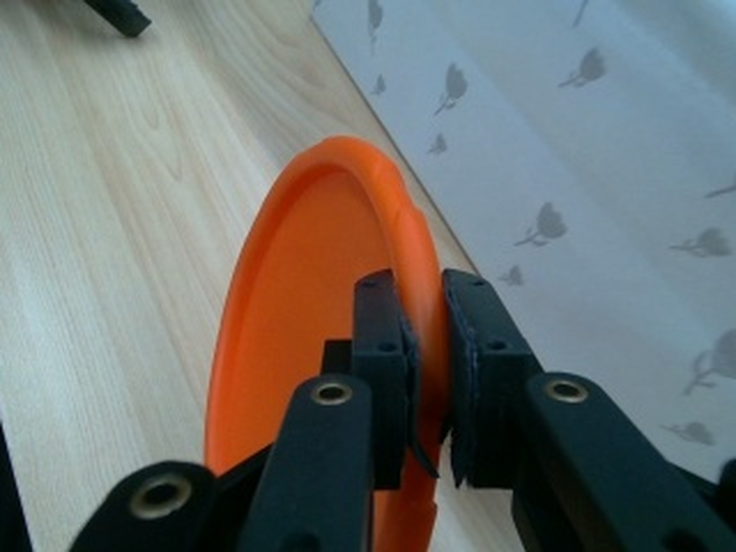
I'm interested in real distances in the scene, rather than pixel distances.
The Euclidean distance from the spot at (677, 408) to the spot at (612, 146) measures 0.115 m.
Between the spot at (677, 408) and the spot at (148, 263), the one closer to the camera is the spot at (677, 408).
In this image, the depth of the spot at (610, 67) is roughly 0.185 m.
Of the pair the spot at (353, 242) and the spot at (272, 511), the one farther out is the spot at (353, 242).
